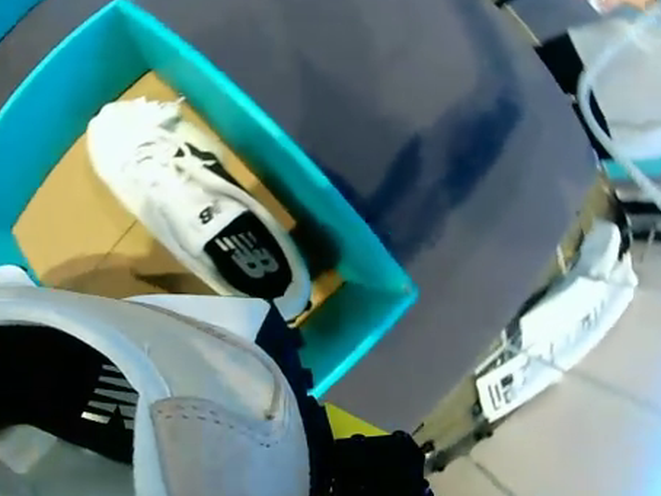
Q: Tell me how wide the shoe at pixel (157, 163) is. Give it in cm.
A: 7.1 cm
